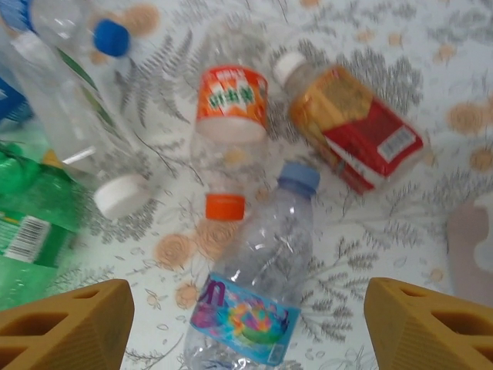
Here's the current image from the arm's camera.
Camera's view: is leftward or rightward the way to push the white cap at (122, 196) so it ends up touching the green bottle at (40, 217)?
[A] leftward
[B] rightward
A
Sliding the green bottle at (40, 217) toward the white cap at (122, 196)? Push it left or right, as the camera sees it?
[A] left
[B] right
B
